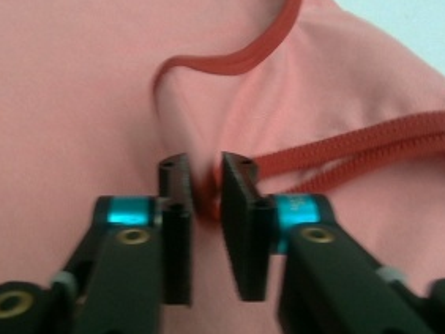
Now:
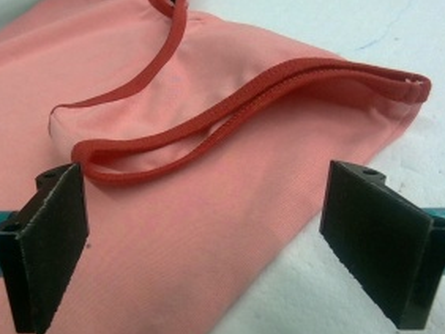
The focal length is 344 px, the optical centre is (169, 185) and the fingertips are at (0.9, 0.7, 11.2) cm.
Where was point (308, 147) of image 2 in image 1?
[434, 219]
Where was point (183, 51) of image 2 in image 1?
[296, 36]
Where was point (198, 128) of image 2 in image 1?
[316, 158]
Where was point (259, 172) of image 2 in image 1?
[376, 235]
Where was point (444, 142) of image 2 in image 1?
out of view
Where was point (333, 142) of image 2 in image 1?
out of view
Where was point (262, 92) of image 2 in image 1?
[404, 140]
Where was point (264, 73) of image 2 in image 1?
[412, 116]
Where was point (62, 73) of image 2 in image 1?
[135, 11]
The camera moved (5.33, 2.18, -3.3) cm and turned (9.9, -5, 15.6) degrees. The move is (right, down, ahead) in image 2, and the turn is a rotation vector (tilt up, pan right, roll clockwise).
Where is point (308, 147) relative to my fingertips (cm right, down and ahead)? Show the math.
In image 1: (434, 219)
Lens distortion: small
With the camera's turn undone = (434, 219) rotated by (-9.9, 5, -15.6) degrees = (497, 200)
Disparity in x = 497 - 308 = 189 px
Pixels from centre = 497 - 169 = 328 px
Depth = (focal length · move right - pixels from centre · move ahead) / disparity = (344 · 5.33 - 328 · (-3.3)) / 189 = (1833.52 - (-1082.4)) / 189 = 2915.92 / 189 = 15.4 cm
Right of the camera = (x - centre x) · depth / focal length = (308 - 169) · 15.4 / 344 = 6.2 cm
Down from the camera = (y - centre y) · depth / focal length = (147 - 185) · 15.4 / 344 = -1.7 cm
From the fingertips = (right, down, depth) - fingertips = (6.2, -1.7, 15.4) - (0.9, 0.7, 11.2) = (5.3, -2.4, 4.2) cm
Between the fingers? no
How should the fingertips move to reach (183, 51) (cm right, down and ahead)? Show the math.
In image 1: (296, 36)
Lens distortion: small
With the camera's turn undone = (296, 36) rotated by (-9.9, 5, -15.6) degrees = (285, 67)
Disparity in x = 285 - 183 = 102 px
Pixels from centre = 285 - 169 = 116 px
Depth = (focal length · move right - pixels from centre · move ahead) / disparity = (344 · 5.33 - 116 · (-3.3)) / 102 = (1833.52 - (-382.8)) / 102 = 2216.32 / 102 = 21.7 cm
Right of the camera = (x - centre x) · depth / focal length = (183 - 169) · 21.7 / 344 = 0.9 cm
Down from the camera = (y - centre y) · depth / focal length = (51 - 185) · 21.7 / 344 = -8.5 cm
From the fingertips = (right, down, depth) - fingertips = (0.9, -8.5, 21.7) - (0.9, 0.7, 11.2) = (0.0, -9.2, 10.5) cm
Between the fingers? no
